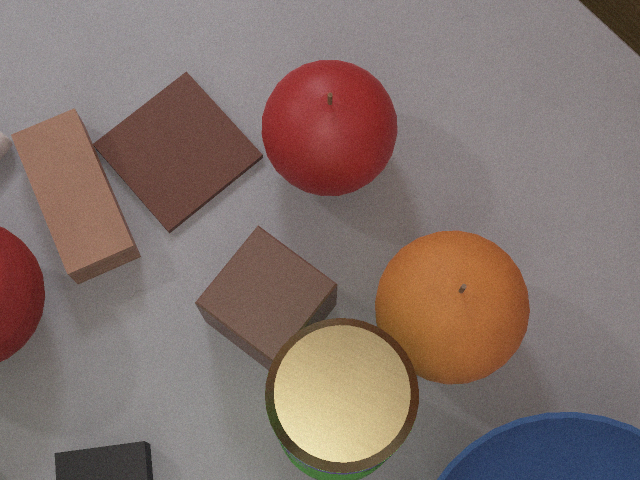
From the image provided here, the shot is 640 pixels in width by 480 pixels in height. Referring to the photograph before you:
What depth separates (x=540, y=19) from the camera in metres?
0.60

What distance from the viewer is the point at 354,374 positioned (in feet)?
1.38

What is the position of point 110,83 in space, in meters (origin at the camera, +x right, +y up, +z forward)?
(-0.125, 0.094, 0.591)

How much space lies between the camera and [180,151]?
0.57 metres

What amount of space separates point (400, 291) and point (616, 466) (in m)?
0.15

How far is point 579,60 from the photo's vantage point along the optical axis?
0.59 meters

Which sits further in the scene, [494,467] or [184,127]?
[184,127]

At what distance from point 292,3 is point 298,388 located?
0.28 meters

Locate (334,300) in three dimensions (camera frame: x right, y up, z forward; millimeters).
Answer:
(8, -33, 534)

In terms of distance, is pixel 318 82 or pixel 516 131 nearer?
pixel 318 82

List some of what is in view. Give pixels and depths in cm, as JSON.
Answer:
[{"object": "cube", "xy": [266, 297], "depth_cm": 50.2}, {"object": "tile", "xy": [178, 151], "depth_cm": 57.4}]

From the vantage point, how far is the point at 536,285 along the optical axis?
55.6 centimetres

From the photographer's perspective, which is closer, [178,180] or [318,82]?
[318,82]

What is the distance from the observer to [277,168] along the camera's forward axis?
0.54 meters

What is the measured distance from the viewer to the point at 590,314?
1.811 ft

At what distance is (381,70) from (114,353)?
22.8 cm

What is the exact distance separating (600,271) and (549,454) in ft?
0.37

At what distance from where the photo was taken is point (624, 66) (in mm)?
594
